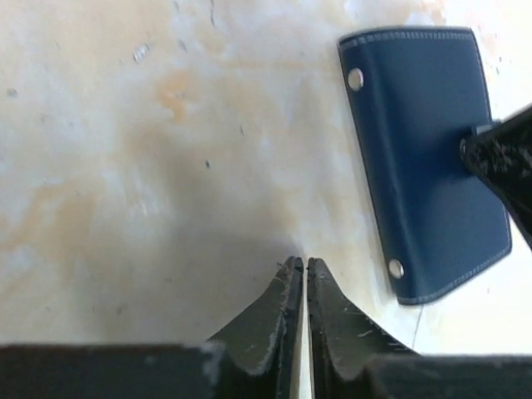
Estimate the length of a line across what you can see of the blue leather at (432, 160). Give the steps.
True size ≈ 10.6 cm
Edges: (402, 28), (461, 284)
Size in the image = √((461 − 402)² + (284 − 28)²) = 263 px
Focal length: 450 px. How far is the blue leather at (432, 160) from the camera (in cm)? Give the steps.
Distance from the camera = focal length × true size ÷ size in the image = 450 × 10.6 ÷ 263 = 18.1 cm
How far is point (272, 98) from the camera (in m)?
0.151
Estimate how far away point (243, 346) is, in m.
0.082
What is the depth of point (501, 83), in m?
0.237
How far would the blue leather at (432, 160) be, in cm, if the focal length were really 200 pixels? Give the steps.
Distance from the camera = focal length × true size ÷ size in the image = 200 × 10.6 ÷ 263 = 8.1 cm
